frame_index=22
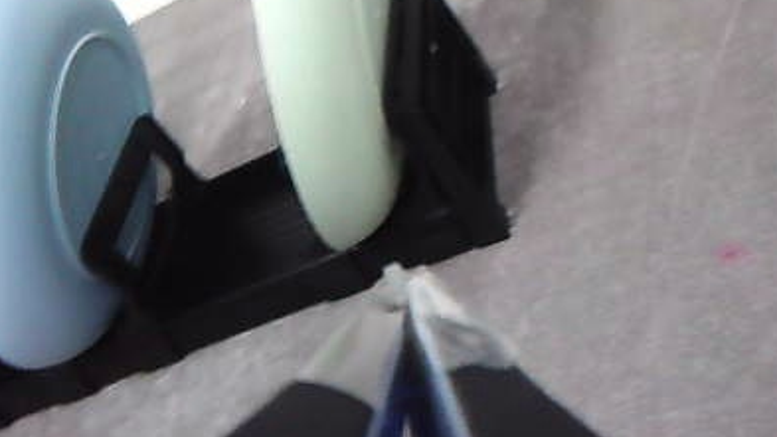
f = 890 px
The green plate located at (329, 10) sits 303mm from the camera.
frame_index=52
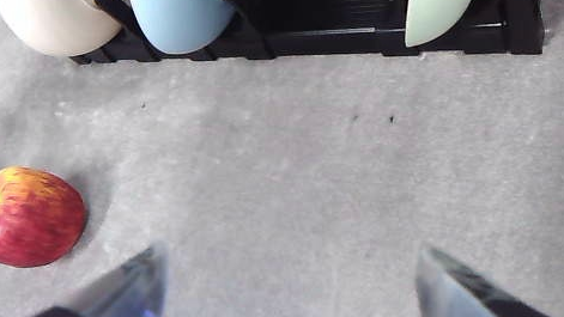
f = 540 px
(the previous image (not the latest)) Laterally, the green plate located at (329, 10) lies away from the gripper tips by 27mm left.
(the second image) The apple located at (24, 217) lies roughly 302mm from the fingertips.
